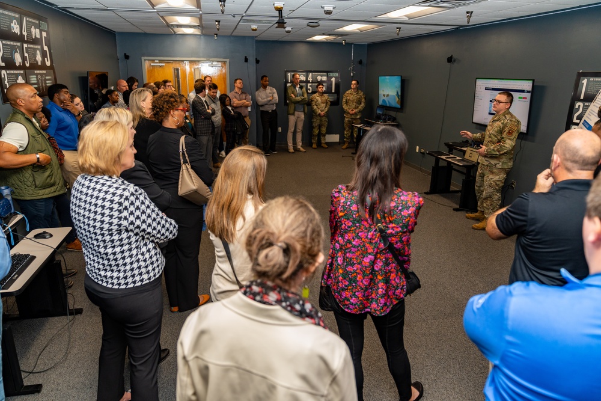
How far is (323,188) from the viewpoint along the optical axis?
241 inches

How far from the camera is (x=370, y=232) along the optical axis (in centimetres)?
160

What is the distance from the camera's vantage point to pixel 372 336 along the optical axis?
2.69 metres

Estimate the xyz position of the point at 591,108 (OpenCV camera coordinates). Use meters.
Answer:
(2.38, -0.75, 3.26)

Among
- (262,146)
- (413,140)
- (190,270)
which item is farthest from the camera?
(262,146)

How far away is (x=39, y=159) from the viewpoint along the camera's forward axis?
305 centimetres

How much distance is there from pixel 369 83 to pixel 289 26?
11.7 feet

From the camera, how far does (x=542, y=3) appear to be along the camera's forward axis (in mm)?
3926

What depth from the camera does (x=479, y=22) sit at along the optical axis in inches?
210

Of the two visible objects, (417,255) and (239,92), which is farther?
(239,92)

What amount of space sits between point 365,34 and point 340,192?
6314mm

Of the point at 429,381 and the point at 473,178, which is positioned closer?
the point at 429,381

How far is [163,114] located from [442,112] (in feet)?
17.4

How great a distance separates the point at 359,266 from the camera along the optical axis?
164 centimetres

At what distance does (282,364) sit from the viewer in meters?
0.85

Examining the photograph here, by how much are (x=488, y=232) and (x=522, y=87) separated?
379cm

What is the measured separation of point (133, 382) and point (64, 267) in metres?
2.21

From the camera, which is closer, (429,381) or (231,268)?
(231,268)

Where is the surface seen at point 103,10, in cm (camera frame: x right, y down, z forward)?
(-241, -233, 488)

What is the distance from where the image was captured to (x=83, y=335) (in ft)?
8.77

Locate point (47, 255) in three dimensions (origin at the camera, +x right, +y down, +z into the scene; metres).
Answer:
(-1.51, 0.33, 2.38)

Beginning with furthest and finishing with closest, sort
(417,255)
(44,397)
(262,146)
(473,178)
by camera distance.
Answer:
(262,146), (473,178), (417,255), (44,397)

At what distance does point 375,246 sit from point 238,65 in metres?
7.80
